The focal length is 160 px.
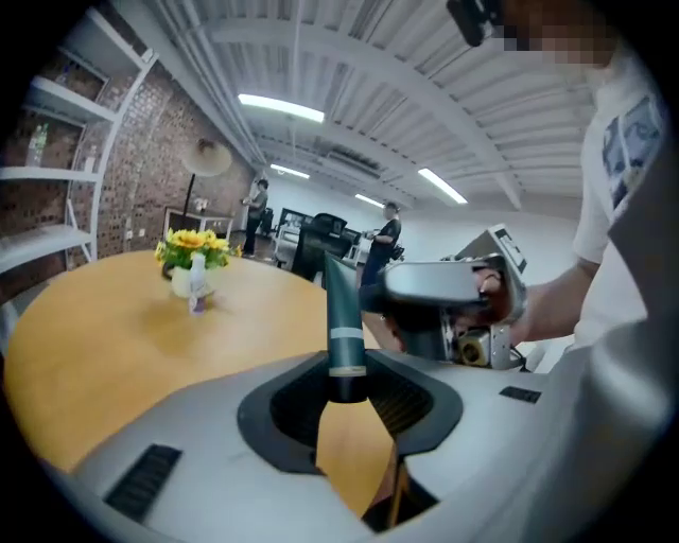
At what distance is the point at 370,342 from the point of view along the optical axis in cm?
45.2

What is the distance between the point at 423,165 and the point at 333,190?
3014mm

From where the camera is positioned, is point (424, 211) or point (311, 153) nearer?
point (311, 153)

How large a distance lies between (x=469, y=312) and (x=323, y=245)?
1257mm

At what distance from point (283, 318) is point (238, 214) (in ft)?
18.995

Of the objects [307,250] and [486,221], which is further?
[486,221]

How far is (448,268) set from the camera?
11.0 cm

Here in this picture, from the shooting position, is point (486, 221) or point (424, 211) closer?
point (486, 221)

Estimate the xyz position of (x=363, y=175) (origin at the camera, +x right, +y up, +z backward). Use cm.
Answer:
(53.5, 234.6, -375.4)

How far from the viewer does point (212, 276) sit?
49.3cm

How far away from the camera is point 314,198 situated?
5045 mm

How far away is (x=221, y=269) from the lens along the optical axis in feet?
1.850

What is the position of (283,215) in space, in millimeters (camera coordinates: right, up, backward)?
(-1969, 1720, -5058)

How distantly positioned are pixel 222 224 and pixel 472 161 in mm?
5871

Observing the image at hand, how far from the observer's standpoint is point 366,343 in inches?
17.44

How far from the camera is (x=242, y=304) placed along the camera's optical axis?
1.366 ft

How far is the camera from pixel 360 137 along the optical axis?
253.1 centimetres

